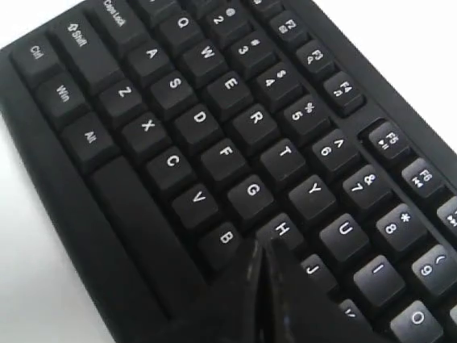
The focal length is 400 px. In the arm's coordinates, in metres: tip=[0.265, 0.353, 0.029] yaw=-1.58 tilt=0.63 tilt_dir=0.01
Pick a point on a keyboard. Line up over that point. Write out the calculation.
Keyboard: at (181, 129)
Going straight down, the gripper lands at: (261, 289)
Gap right in the image ≈ -0.033 m
Gap up in the image ≈ 0.062 m
Image right, in the arm's axes = (cos(yaw), sin(yaw)) = (cos(-1.58), sin(-1.58)) = (-0.009, -1.000)
Image up, in the arm's axes = (-sin(yaw), cos(yaw)) = (1.000, -0.009)
Move = gap right × image right + gap up × image up = -0.033 × (-0.009, -1.000) + 0.062 × (1.000, -0.009) = (0.062, 0.032) m
New position = tip + move = (0.265, 0.353) + (0.062, 0.032) = (0.327, 0.385) m
Length of the move = √(0.062² + 0.032²) = 0.070 m
Lined up before the move (within 0.02 m)? 0.070 ≥ 0.02, so no
